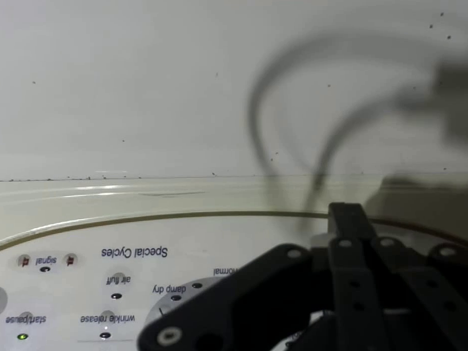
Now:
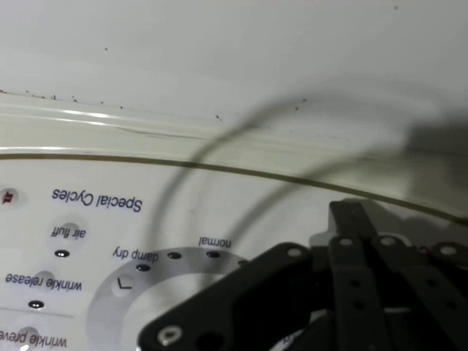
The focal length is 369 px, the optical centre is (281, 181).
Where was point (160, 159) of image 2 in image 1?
[175, 213]
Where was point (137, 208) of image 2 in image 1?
[164, 254]
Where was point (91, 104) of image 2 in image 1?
[117, 178]
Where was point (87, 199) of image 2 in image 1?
[127, 253]
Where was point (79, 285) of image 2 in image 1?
[132, 317]
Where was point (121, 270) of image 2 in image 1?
[160, 302]
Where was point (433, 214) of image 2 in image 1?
[386, 225]
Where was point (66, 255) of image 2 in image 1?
[119, 296]
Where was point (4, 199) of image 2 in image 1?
[68, 262]
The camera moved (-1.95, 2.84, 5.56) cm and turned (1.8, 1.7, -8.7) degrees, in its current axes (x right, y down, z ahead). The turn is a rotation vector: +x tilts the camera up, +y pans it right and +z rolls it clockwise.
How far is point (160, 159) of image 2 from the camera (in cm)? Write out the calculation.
Match in image 1: (175, 213)
Lens distortion: small
With the camera's turn undone = (175, 213) rotated by (-1.8, -1.7, 8.7) degrees = (158, 208)
Disparity in y = 208 - 159 = 49 px
Pixels from centre = 208 - 181 = 27 px
Depth = (focal length · move down - pixels from centre · move ahead) / disparity = (369 · 2.84 - 27 · 5.56) / 49 = (1047.96 - 150.12) / 49 = 897.84 / 49 = 18.3 cm
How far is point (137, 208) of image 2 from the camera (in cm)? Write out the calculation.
Match in image 1: (164, 254)
Lens distortion: small
With the camera's turn undone = (164, 254) rotated by (-1.8, -1.7, 8.7) degrees = (140, 247)
Disparity in y = 247 - 208 = 39 px
Pixels from centre = 247 - 181 = 66 px
Depth = (focal length · move down - pixels from centre · move ahead) / disparity = (369 · 2.84 - 66 · 5.56) / 39 = (1047.96 - 366.96) / 39 = 681 / 39 = 17.5 cm
